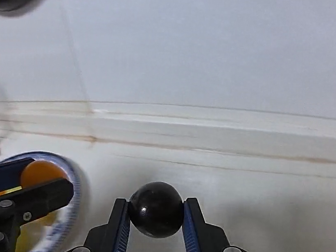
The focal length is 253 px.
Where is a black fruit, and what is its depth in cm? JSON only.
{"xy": [157, 209], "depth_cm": 10.9}
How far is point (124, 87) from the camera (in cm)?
34.2
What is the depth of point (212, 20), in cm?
25.0
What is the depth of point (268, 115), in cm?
30.0
